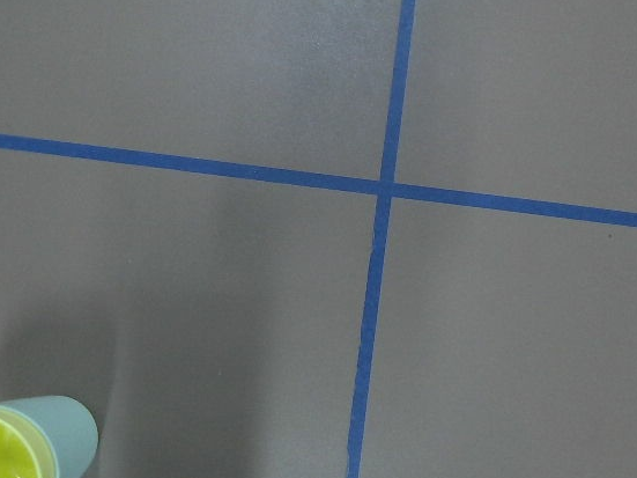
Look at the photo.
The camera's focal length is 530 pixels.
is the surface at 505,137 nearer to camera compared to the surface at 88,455 No.
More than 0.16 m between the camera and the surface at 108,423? Yes.
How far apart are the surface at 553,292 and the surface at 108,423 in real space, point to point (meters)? 0.317
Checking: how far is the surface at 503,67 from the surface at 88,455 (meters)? 0.384
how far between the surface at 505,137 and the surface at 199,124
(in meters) 0.217
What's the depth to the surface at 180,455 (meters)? 0.352
